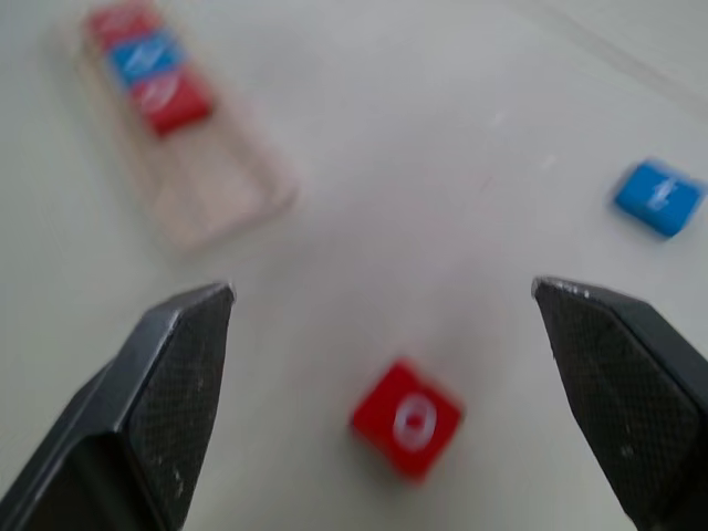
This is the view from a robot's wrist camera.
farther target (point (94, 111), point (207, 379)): point (94, 111)
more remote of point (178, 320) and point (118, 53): point (118, 53)
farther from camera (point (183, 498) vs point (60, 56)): point (60, 56)
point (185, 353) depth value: 7 cm
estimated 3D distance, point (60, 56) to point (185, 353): 24 cm
